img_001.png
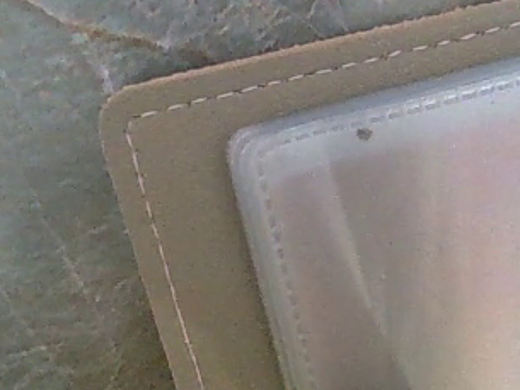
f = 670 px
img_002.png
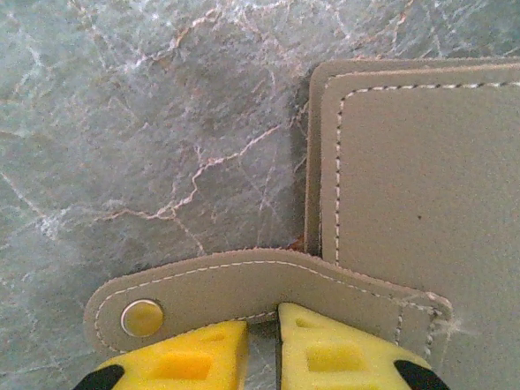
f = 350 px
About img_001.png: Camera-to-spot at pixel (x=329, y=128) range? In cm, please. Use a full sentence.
The spot at pixel (x=329, y=128) sits 8.3 centimeters from the camera.
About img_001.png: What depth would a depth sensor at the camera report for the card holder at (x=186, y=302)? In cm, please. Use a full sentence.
By my estimate, the card holder at (x=186, y=302) is 9.2 centimeters from the camera.
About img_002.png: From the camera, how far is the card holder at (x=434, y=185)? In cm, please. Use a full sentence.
The camera sees the card holder at (x=434, y=185) at a depth of 7.1 centimeters.
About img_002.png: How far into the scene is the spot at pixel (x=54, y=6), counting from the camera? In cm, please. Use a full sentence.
The camera is separated from the spot at pixel (x=54, y=6) by 6.5 centimeters.
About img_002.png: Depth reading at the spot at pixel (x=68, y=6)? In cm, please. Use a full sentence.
The spot at pixel (x=68, y=6) lies at roughly 6.5 centimeters from the camera.
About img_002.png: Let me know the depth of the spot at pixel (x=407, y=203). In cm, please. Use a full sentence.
The distance from the camera to the spot at pixel (x=407, y=203) is 7.3 centimeters.
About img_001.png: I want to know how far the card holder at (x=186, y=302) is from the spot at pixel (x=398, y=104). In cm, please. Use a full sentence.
Measured in 3D, the distance from the card holder at (x=186, y=302) to the spot at pixel (x=398, y=104) is 3.9 centimeters.
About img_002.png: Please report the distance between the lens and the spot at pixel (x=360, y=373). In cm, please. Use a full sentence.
Measured from the camera, the spot at pixel (x=360, y=373) is 6.0 centimeters away.
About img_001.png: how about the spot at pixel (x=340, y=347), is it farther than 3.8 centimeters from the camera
Yes.
